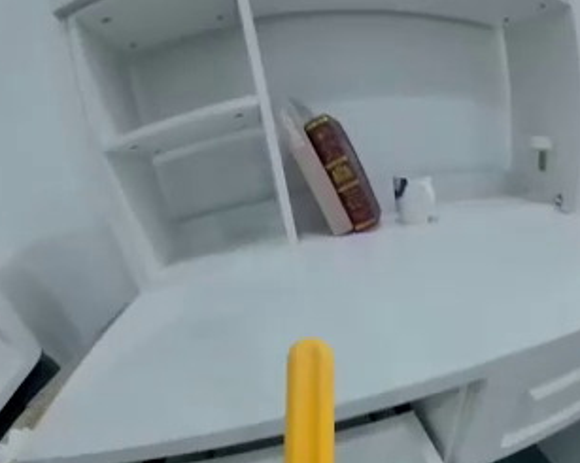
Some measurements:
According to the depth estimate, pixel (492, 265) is 31 cm from the camera.
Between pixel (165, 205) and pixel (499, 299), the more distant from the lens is pixel (165, 205).
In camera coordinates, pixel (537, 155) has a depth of 65 cm.
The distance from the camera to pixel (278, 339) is 24 cm.
